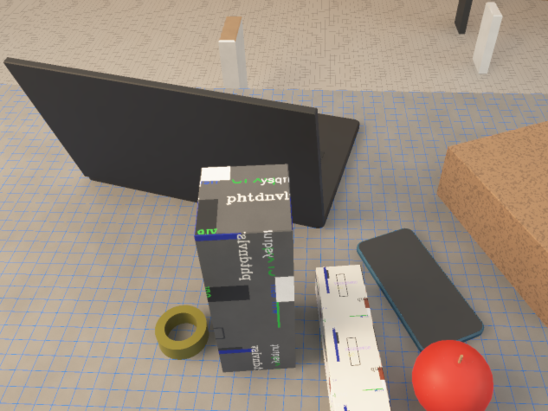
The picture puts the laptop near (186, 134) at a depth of 55 centimetres.
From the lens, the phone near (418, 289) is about 56 centimetres away.
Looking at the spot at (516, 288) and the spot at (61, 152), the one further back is the spot at (61, 152).
